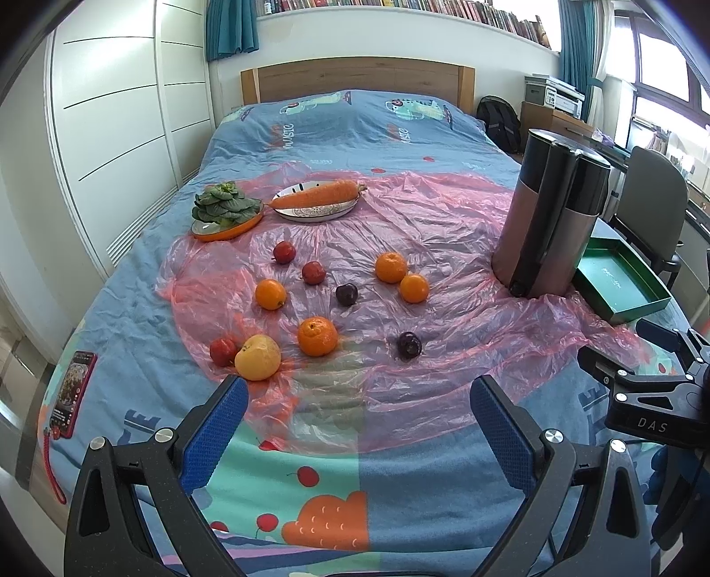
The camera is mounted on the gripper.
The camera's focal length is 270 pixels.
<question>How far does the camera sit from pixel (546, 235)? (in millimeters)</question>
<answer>Around 246 millimeters.</answer>
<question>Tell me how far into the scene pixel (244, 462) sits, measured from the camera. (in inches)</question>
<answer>It's 8.1 inches away.</answer>
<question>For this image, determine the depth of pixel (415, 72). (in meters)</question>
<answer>It's 1.286 meters away.</answer>
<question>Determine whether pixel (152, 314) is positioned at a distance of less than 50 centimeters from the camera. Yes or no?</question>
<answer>Yes</answer>
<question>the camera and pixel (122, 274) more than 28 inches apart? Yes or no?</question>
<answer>No</answer>
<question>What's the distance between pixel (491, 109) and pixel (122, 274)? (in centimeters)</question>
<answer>About 213.1 centimeters, straight-line.</answer>
